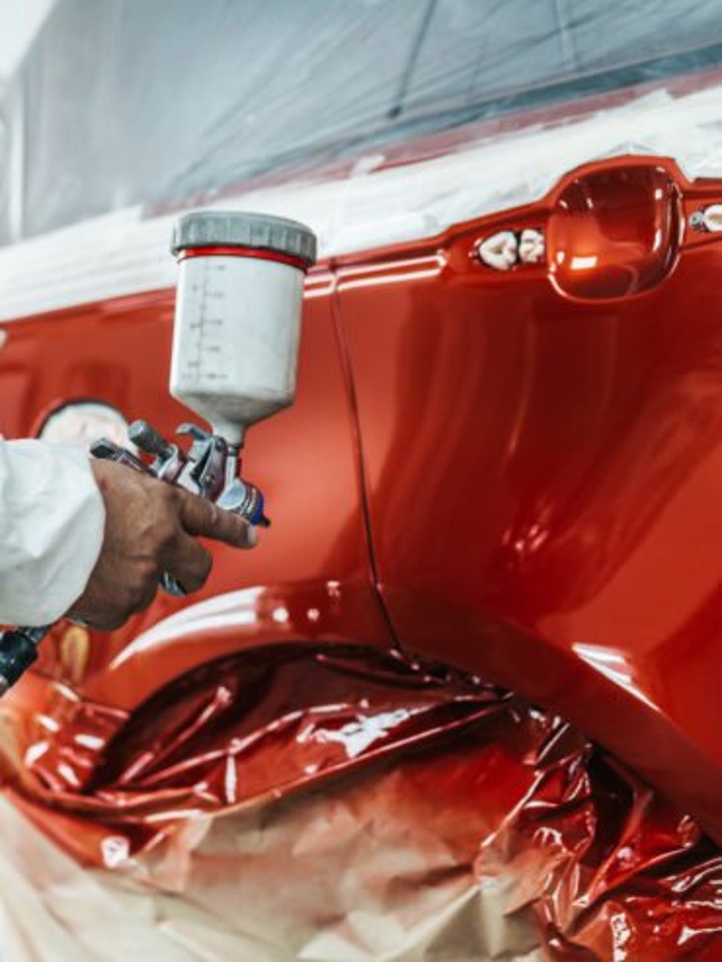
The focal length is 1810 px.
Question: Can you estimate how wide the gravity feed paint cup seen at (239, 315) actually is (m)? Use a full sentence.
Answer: Side to side, the width of the gravity feed paint cup seen at (239, 315) is about 0.089 metres.

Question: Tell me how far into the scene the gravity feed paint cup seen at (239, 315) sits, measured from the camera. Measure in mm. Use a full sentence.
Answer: The z-distance from the camera to the gravity feed paint cup seen at (239, 315) is 1296 millimetres.

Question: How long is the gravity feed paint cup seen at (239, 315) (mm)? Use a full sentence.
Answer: The estimated length of the gravity feed paint cup seen at (239, 315) is 165 millimetres.

